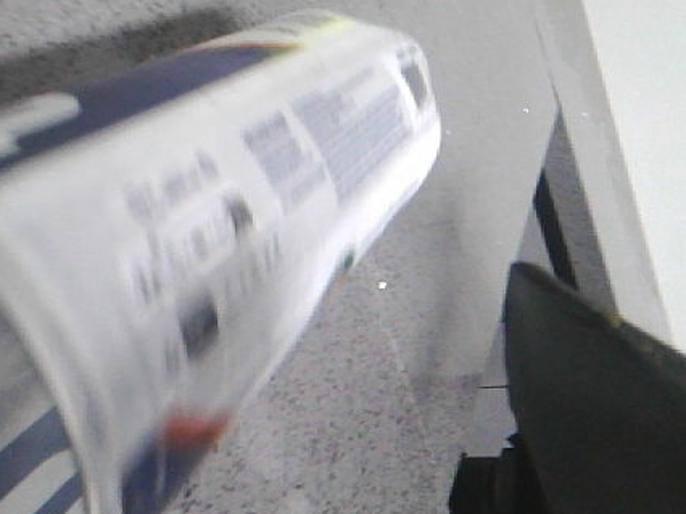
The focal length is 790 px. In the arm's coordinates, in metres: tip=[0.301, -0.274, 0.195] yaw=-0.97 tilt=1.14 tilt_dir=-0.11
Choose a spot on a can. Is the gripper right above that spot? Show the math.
Can: at (197, 223)
Where the gripper would land: (184, 386)
Gap right in the picture ≈ 0.001 m
Gap up in the picture ≈ 0.026 m
Picture right, in the arm's axes = (cos(yaw), sin(yaw)) = (cos(-0.97), sin(-0.97)) = (0.565, -0.825)
Picture up, in the arm's axes = (-sin(yaw), cos(yaw)) = (0.825, 0.565)
Move = gap right * picture right + gap up * picture up = 0.001 * (0.565, -0.825) + 0.026 * (0.825, 0.565) = (0.022, 0.014) m
Goal = tip + move = (0.301, -0.274) + (0.022, 0.014) = (0.323, -0.260) m
Distance to move = sqrt(0.022^2 + 0.014^2) = 0.026 m
Lined up (within 0.02 m)? 0.026 >= 0.02, so no
